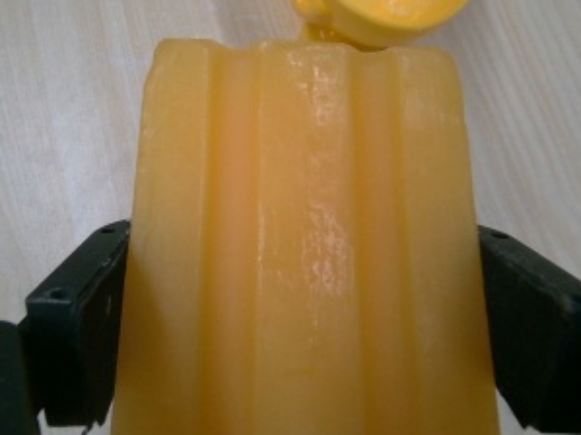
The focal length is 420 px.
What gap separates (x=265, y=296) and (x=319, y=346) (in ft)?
0.04

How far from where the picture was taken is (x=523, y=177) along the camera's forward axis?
18.8cm

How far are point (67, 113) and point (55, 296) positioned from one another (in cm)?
13.9

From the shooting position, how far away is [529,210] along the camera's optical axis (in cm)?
18.6

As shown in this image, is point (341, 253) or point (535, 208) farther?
point (535, 208)

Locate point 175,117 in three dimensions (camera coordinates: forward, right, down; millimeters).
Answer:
(83, -23, -20)

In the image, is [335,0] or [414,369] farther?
[335,0]

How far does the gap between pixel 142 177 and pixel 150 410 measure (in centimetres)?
4.3

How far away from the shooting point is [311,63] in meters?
0.09

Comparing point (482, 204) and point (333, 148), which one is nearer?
point (333, 148)

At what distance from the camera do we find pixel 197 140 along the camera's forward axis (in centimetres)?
8.3

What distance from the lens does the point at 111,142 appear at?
173 mm

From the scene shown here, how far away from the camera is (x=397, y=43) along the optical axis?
0.14 meters

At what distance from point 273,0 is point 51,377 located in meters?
0.18

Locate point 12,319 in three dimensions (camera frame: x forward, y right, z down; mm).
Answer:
(155, -108, 40)

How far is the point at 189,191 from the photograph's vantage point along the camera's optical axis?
0.264 ft

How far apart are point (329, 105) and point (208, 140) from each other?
0.084 ft

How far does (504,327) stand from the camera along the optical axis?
7.8 cm

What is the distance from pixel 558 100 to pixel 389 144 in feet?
0.50

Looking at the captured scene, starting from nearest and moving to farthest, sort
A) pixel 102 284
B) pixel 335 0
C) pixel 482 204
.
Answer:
1. pixel 102 284
2. pixel 335 0
3. pixel 482 204

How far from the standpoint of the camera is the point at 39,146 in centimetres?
16.9

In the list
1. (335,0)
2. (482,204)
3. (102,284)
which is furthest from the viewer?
(482,204)

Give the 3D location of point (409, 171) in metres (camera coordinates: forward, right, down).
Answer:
(0.085, 0.023, -0.009)
